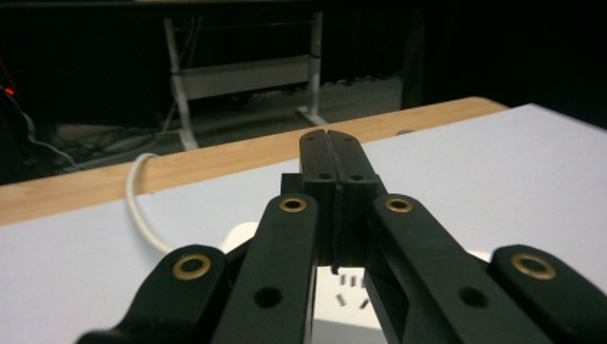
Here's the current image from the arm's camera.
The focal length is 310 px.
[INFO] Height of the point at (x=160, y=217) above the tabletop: 0 millimetres
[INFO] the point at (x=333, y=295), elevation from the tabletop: 32 millimetres
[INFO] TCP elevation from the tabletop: 132 millimetres
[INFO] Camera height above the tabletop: 197 millimetres
